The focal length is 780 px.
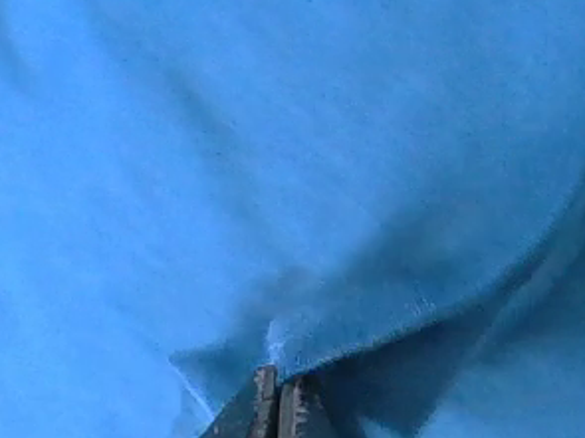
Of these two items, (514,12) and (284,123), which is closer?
(514,12)

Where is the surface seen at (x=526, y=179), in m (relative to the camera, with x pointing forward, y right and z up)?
(0.146, 0.044, 0.007)

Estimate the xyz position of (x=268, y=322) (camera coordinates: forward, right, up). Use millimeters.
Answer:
(202, -6, -27)

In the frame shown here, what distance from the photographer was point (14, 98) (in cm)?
24.0

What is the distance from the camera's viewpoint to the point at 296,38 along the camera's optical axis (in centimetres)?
17.5

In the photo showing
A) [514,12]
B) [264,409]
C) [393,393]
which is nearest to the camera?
[264,409]

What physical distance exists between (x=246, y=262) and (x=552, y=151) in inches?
3.46

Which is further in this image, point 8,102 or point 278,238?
point 8,102

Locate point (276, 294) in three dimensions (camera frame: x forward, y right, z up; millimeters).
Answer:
(199, -4, -19)

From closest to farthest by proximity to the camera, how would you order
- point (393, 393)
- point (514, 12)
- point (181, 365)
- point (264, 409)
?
point (264, 409) → point (514, 12) → point (393, 393) → point (181, 365)

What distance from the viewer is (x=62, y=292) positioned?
253 millimetres

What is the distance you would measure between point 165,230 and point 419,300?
84 mm

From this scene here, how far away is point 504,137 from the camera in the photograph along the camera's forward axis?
0.15 m

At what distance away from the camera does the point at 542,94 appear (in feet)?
0.46

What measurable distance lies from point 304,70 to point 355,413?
77mm

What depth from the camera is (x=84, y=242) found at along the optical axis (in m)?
0.24

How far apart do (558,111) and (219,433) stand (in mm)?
82

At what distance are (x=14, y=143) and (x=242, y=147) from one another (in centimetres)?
9.1

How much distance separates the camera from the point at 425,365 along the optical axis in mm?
165

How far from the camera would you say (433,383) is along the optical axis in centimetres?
16.6

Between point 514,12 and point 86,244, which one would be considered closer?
point 514,12

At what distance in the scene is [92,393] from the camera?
261 millimetres
